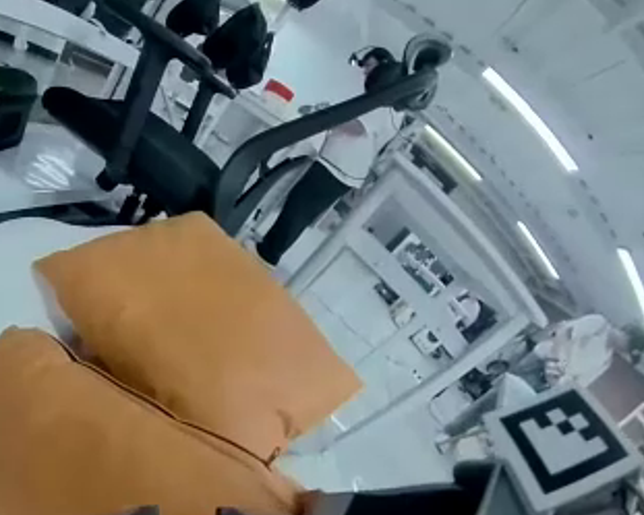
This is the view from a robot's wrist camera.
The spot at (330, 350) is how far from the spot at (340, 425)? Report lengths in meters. 0.854 meters.
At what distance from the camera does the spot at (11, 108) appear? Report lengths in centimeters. 64.6 centimeters.
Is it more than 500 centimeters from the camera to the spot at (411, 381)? No.
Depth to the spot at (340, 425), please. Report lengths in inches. 49.2 inches.
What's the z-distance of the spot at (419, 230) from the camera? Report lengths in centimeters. 154.9 centimeters.
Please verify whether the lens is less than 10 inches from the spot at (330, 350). No.
